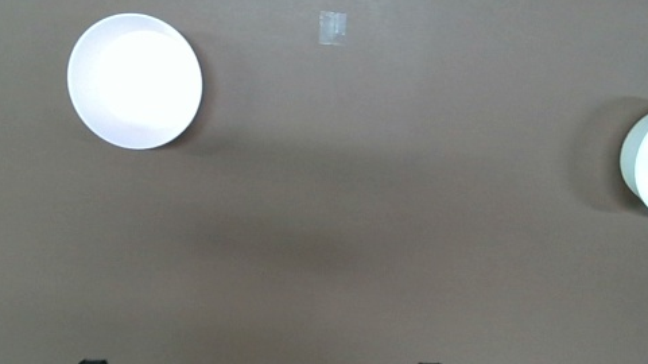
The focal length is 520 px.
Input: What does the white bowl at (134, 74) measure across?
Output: 11.9 centimeters
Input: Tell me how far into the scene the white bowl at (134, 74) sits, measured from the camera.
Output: 50.1 centimeters
